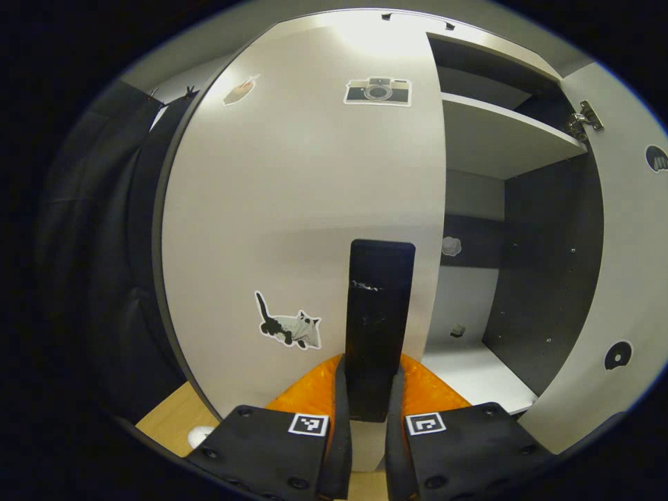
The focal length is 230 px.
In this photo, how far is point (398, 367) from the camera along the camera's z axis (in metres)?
0.106

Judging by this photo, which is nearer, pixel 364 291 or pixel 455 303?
pixel 364 291

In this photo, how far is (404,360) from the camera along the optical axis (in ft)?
0.393

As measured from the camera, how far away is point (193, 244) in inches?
6.81

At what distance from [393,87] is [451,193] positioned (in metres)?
0.337

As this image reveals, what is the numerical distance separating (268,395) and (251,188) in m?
0.218

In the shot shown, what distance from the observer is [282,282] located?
0.158 m

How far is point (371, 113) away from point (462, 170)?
0.344m

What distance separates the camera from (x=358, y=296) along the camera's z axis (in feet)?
0.355

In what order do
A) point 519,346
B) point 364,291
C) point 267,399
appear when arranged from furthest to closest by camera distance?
point 519,346
point 267,399
point 364,291

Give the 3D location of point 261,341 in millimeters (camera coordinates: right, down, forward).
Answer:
(-63, 85, 166)

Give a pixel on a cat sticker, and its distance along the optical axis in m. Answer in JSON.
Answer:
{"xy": [289, 327], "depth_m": 0.159}

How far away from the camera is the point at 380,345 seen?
107mm

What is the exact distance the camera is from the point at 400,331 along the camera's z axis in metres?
0.104

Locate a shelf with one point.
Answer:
[498,139]

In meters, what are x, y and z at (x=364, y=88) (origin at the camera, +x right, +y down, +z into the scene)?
(0.019, -0.153, 0.136)

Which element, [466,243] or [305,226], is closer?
[305,226]

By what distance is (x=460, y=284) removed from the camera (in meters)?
0.427

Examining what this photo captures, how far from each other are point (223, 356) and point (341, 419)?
165mm
